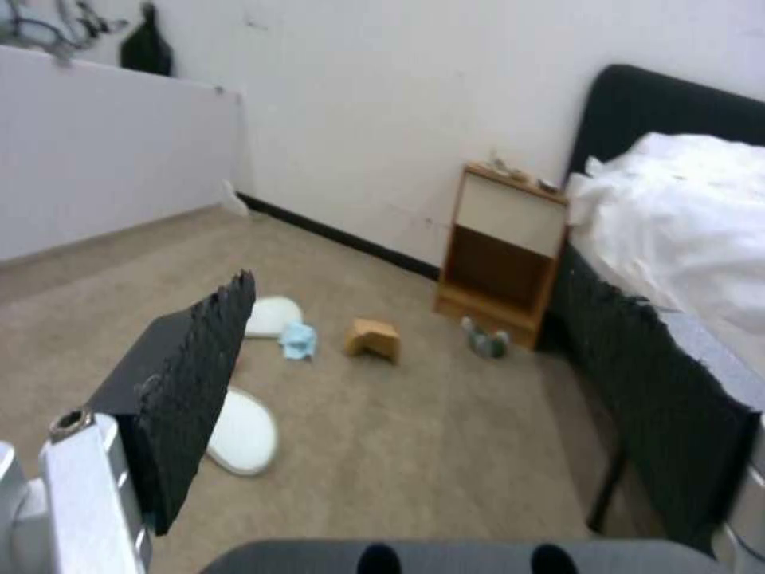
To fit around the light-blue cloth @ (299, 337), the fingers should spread 9.8 centimetres.
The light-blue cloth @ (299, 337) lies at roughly 104.9 centimetres from the camera.
